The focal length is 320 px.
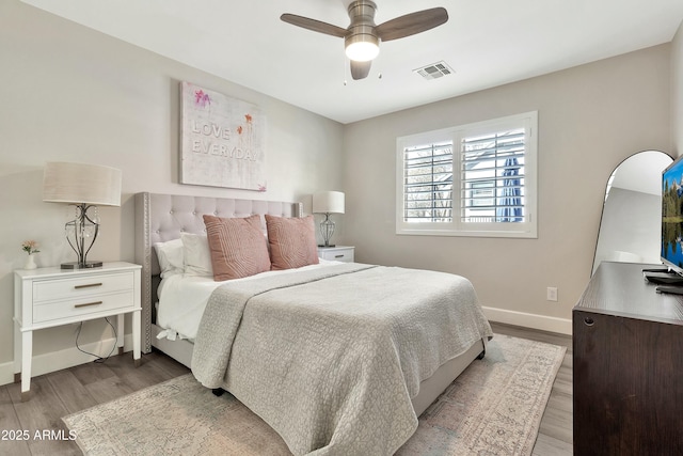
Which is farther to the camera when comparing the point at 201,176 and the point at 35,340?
the point at 201,176

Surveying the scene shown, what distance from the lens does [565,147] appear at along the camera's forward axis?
299 centimetres

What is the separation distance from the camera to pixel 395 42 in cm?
254

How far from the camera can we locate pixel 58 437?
1.56 m

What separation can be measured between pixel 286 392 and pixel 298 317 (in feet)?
1.07

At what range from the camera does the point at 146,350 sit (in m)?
2.53

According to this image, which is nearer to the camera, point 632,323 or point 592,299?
point 632,323

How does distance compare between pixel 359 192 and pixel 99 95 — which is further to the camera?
pixel 359 192

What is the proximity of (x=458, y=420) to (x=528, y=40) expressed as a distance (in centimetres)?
271

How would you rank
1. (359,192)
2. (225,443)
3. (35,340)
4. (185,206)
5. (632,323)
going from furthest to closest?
(359,192) > (185,206) > (35,340) > (225,443) > (632,323)

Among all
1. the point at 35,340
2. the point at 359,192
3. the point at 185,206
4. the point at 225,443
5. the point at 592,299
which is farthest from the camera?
the point at 359,192

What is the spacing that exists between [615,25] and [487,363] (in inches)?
102

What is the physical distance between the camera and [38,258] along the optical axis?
222 cm

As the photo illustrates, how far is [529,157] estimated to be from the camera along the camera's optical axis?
3.15m

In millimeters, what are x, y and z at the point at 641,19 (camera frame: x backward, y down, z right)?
(-2264, -1455, 2101)

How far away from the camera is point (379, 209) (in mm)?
4301

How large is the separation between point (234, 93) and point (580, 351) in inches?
135

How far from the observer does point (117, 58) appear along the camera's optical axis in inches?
100

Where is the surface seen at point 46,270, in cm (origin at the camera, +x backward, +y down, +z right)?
(-211, 28, -192)

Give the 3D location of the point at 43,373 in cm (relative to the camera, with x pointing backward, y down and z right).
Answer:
(-222, 100, -205)

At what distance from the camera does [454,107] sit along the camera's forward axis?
3645mm

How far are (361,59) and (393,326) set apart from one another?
173 centimetres

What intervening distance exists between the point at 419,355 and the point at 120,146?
2668 mm
